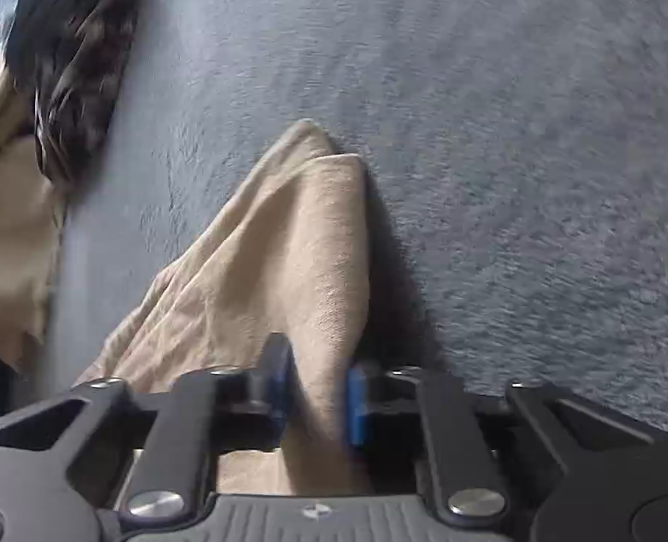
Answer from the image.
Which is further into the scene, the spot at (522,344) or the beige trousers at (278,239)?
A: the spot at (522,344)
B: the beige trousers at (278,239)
B: the beige trousers at (278,239)
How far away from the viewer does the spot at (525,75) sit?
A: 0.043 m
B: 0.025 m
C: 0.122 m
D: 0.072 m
C: 0.122 m
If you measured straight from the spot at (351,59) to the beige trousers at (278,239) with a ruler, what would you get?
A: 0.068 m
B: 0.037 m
A: 0.068 m
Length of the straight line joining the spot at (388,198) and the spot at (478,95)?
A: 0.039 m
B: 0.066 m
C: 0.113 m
A: 0.039 m
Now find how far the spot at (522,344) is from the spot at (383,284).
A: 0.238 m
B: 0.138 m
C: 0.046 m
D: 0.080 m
C: 0.046 m
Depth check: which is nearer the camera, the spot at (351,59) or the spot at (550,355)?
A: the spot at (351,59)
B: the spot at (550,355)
B: the spot at (550,355)
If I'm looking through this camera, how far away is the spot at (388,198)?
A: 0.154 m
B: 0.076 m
A: 0.154 m
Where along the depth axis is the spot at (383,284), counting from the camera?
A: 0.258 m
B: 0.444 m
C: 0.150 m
C: 0.150 m
